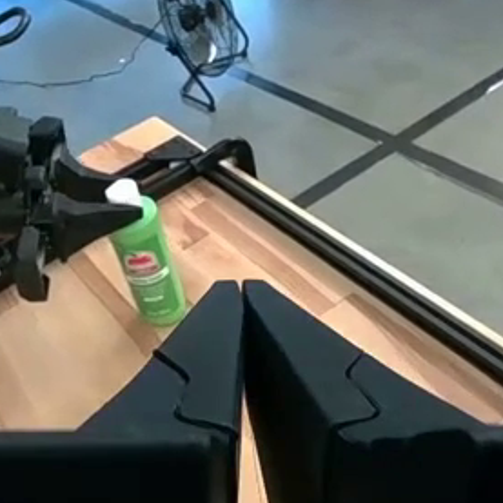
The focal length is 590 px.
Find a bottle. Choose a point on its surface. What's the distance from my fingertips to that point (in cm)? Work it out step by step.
Where the fingertips would meet: at (252, 311), depth ≈ 10.9 cm
Bottle: at (138, 240), depth ≈ 53.1 cm
Forward = object depth - fingertip depth = 53.1 - 10.9 = 42.2 cm
Right of the fingertips ≈ -6.1 cm
Down from the fingertips ≈ 0.8 cm
Distance = sqrt(forward^2 + right^2 + down^2) = sqrt(42.2^2 + (-6.1)^2 + 0.8^2) = 42.6 cm
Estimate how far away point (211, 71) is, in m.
2.814
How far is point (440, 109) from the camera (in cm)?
229.2
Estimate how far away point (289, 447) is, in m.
0.077
